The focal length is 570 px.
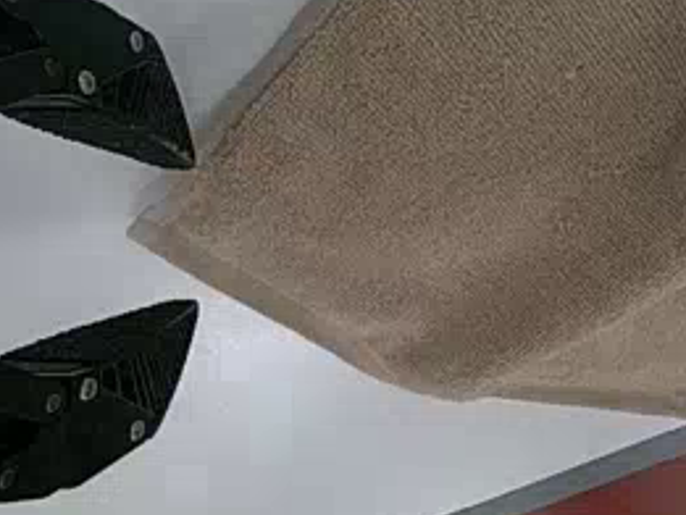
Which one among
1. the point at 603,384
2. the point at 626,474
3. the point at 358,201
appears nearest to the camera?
the point at 358,201

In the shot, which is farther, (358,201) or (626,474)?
(626,474)

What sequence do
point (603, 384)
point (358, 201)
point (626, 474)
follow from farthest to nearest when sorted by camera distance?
point (626, 474) > point (603, 384) > point (358, 201)

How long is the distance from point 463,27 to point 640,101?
0.241 feet

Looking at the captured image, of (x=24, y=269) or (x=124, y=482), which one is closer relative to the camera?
(x=24, y=269)

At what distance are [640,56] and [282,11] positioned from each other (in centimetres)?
12.4

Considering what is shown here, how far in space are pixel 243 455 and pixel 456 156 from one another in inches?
7.68

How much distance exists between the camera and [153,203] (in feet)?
0.713

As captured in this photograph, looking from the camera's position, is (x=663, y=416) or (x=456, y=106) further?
(x=663, y=416)

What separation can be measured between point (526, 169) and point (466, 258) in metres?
0.045

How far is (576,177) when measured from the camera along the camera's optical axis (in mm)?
215

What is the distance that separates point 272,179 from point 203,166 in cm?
2.4

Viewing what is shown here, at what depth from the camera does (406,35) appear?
18.3 cm

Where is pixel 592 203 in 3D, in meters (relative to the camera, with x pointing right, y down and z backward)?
(0.100, -0.021, -0.219)

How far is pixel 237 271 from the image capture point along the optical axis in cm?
23.2

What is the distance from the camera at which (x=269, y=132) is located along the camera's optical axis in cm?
19.9

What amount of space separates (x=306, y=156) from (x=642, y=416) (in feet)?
0.794

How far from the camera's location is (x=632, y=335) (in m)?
0.265

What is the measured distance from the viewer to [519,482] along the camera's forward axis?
0.335m

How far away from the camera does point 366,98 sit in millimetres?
194

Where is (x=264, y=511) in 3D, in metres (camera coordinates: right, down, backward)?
(-0.044, 0.144, -0.335)

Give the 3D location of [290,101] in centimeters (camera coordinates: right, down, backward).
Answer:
(-1.7, -5.3, -19.3)

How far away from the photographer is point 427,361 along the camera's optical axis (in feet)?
0.809
